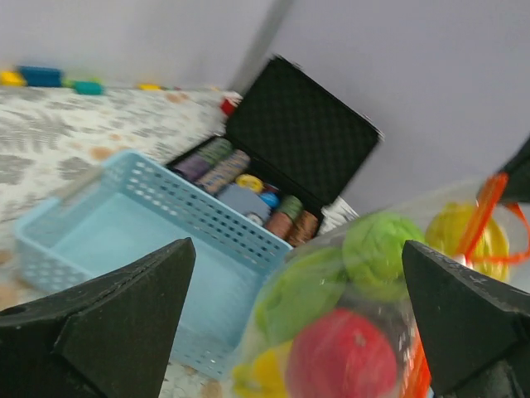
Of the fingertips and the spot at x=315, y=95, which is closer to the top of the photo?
the spot at x=315, y=95
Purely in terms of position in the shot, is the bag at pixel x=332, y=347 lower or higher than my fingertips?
lower
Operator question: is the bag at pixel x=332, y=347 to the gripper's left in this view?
no
